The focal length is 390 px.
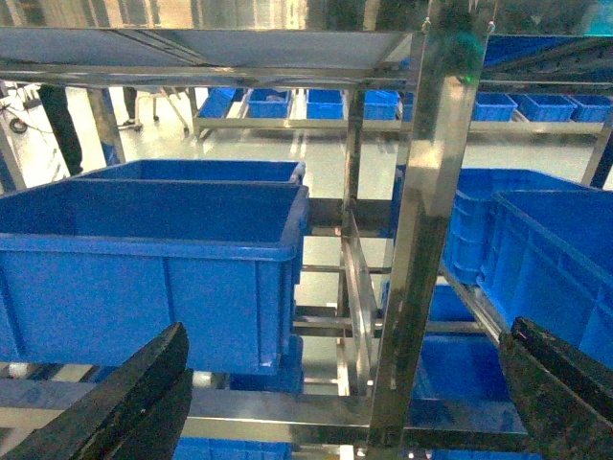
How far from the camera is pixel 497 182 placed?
1069mm

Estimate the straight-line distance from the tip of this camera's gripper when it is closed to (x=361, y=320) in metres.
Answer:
0.550

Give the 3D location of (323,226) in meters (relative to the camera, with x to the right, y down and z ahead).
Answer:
(0.022, -0.036, 1.099)

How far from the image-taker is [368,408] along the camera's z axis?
437 millimetres

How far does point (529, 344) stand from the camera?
9.1 centimetres

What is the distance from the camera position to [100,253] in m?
0.404

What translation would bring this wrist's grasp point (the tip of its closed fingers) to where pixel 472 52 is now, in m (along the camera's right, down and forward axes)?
(0.084, -0.133, 0.127)

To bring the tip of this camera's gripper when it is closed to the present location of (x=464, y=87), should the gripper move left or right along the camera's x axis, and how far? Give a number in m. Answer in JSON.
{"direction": "right", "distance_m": 0.083}

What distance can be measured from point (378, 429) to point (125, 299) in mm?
314

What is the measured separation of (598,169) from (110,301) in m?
1.141

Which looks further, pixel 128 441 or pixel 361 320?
pixel 361 320

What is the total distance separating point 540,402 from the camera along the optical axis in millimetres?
86

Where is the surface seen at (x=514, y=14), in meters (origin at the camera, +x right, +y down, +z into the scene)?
(0.113, -0.128, 0.219)

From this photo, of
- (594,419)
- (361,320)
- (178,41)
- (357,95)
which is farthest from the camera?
(357,95)

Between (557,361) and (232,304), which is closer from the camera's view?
(557,361)

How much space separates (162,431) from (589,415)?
87 mm

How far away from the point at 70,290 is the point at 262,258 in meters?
0.231

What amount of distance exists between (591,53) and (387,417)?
1.346 ft

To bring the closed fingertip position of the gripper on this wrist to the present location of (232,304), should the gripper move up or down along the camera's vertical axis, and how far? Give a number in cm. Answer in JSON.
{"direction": "down", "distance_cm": 5.0}

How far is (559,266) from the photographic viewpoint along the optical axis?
43.5 centimetres

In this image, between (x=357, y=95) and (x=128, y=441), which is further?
(x=357, y=95)

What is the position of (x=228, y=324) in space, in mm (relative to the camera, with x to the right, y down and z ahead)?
(-99, 97, 442)

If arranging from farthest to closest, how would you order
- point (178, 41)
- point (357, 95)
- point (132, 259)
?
point (357, 95) > point (132, 259) > point (178, 41)

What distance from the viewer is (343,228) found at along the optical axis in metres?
1.050

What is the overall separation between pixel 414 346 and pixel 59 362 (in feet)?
1.417

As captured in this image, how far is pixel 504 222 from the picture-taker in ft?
1.896

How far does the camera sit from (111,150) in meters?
1.033
